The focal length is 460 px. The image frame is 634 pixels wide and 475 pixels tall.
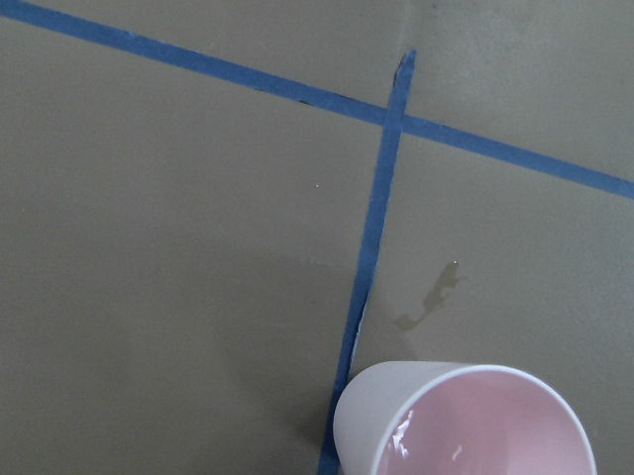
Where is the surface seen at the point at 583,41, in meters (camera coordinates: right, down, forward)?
(0.156, -0.117, 0.268)

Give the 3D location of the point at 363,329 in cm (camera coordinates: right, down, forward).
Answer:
(2.2, 4.3, 22.3)

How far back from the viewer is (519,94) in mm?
256

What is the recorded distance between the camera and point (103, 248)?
0.20m

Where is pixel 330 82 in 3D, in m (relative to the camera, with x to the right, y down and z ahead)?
(0.007, -0.080, 0.234)

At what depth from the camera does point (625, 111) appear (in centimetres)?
26.9

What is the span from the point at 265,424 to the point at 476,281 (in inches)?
4.96

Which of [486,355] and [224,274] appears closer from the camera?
[224,274]

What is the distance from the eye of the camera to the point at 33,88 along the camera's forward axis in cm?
20.5

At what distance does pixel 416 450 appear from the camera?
21.4 centimetres

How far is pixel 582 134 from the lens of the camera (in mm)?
261

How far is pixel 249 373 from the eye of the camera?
0.21 meters

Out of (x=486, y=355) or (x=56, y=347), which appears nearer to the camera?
(x=56, y=347)

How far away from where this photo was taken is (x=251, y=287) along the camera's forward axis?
0.21 meters

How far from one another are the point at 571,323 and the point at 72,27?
0.947 ft

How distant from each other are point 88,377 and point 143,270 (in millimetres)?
50

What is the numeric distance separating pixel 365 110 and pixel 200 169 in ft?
0.29

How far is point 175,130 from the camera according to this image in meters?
0.22

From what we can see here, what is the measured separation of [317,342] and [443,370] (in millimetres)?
65

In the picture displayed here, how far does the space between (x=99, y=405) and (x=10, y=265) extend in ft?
0.23

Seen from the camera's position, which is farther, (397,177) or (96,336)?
(397,177)
